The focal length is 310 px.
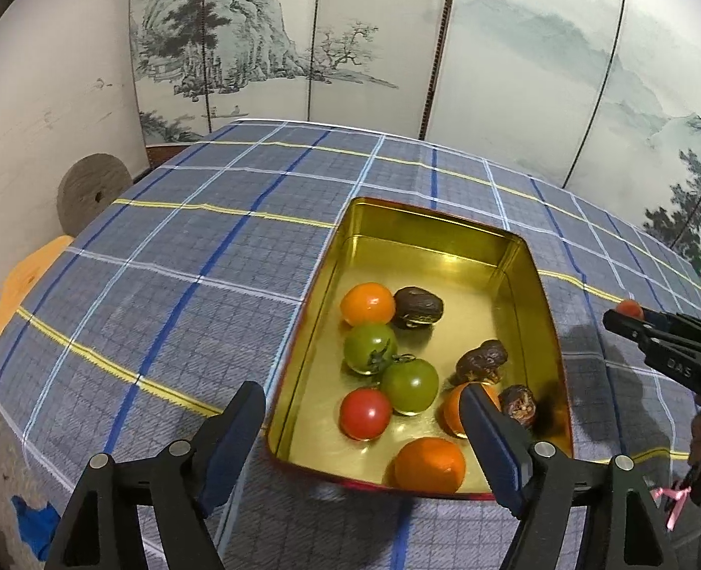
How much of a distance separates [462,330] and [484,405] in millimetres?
158

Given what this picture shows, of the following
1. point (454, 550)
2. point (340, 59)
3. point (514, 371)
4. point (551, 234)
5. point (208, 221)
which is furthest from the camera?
point (340, 59)

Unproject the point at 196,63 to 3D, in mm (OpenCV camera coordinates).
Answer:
(-670, -972, 943)

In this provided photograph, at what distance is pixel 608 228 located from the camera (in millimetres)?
441

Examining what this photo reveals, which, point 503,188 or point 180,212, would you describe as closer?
point 180,212

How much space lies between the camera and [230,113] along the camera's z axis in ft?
3.669

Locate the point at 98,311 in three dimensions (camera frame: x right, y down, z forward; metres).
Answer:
(-0.243, 0.021, 0.220)

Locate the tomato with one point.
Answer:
(628,307)

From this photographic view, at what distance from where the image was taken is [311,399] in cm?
19.2

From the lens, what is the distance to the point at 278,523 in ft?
0.441

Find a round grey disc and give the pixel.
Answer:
[92,193]

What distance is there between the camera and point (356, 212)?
0.285 m

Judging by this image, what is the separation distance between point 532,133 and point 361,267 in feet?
2.688

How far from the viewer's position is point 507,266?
0.288 meters

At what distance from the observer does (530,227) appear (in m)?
0.378

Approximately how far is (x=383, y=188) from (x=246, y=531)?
39.5 cm

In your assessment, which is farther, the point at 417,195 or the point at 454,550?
the point at 417,195

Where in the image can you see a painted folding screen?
(509, 66)

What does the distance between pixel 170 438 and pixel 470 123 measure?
0.966 metres

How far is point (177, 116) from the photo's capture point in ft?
3.788
